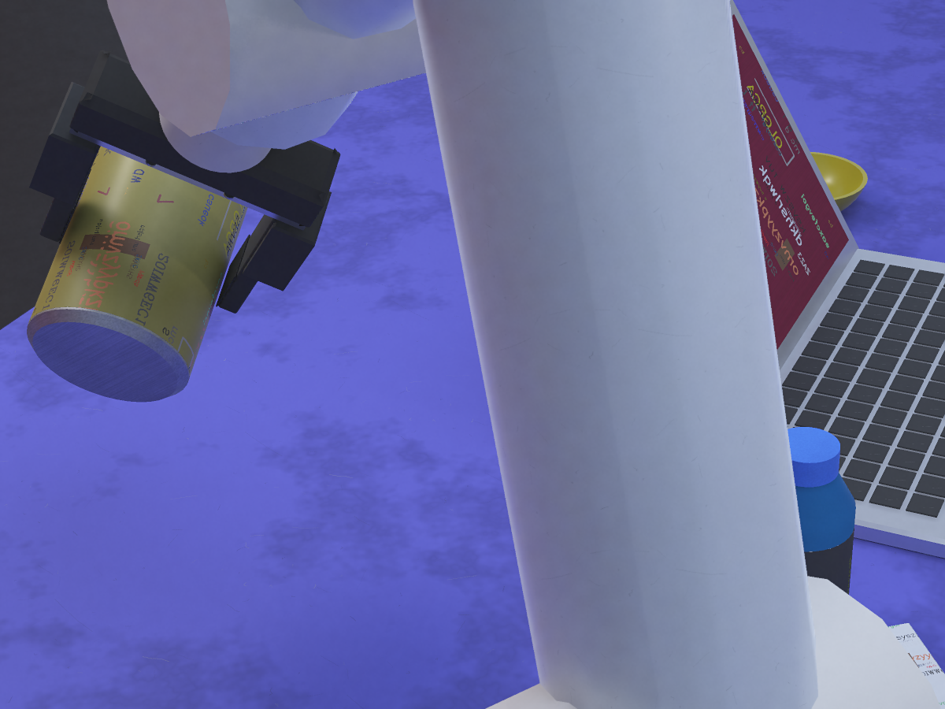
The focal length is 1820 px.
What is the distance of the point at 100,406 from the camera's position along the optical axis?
42.36 inches

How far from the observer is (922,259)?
3.845 ft

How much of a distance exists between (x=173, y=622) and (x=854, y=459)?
36.7 cm

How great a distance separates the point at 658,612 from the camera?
1.592 ft

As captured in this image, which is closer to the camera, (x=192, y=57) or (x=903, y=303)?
(x=192, y=57)

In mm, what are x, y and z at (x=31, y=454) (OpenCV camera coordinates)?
(-250, 57, 1033)

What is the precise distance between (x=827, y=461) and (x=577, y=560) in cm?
34.9

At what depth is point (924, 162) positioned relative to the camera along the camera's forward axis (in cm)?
132.9

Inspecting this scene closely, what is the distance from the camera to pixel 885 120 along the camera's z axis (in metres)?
1.398

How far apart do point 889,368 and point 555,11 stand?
0.662 m

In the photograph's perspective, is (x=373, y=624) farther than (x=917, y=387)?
No

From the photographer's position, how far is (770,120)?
1.140 m

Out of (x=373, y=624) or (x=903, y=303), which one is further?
(x=903, y=303)

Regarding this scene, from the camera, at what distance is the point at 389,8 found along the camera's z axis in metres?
0.555

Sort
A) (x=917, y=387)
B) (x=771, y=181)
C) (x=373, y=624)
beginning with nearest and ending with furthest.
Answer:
(x=373, y=624) → (x=917, y=387) → (x=771, y=181)

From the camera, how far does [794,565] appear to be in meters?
0.504

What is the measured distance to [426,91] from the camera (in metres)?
1.485

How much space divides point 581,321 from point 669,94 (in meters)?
0.061

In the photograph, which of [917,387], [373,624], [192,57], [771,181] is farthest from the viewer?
[771,181]

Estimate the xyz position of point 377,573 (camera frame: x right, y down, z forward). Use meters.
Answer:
(-0.048, 0.111, 0.924)

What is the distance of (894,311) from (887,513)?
216mm

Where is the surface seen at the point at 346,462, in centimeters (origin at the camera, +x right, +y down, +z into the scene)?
(-7.0, 6.0, 101.3)

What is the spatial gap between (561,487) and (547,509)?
1.0 cm
